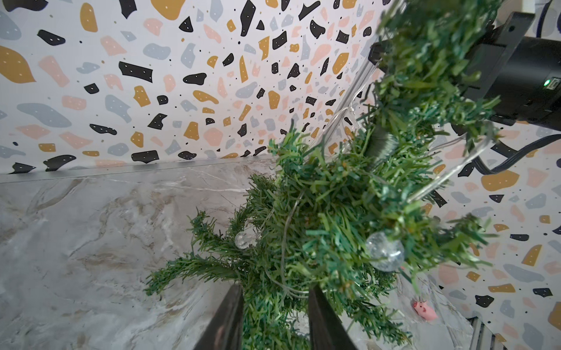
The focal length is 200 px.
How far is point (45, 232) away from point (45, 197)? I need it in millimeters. Around 69 mm
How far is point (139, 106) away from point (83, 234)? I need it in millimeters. Around 246 mm
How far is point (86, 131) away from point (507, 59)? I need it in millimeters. Around 595 mm
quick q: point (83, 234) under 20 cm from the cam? No
